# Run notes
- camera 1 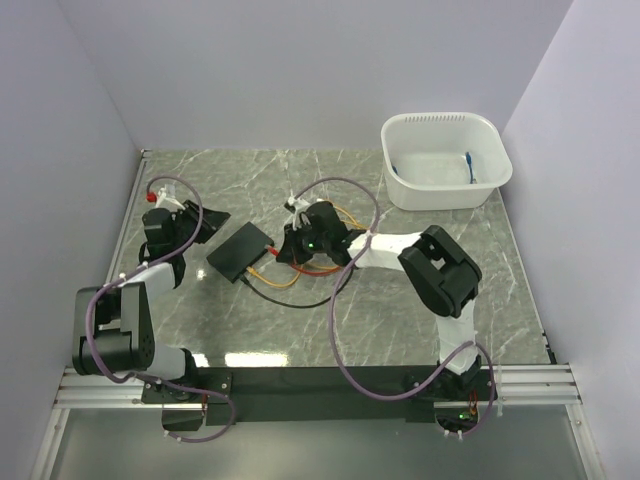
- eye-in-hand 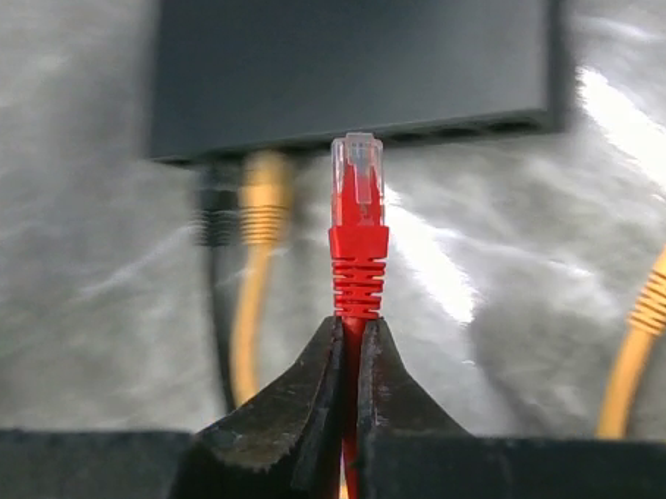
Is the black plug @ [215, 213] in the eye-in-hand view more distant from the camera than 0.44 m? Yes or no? no
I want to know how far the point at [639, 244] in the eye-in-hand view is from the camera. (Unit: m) about 0.152 m
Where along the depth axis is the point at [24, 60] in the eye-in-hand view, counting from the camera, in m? about 0.343 m
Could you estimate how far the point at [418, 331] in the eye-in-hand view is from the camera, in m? about 0.189 m
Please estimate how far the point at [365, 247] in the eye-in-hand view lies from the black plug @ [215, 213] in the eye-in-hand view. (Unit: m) about 0.105 m
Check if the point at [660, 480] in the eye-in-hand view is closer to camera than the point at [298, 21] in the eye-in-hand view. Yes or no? yes
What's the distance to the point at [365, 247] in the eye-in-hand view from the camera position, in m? about 0.137 m
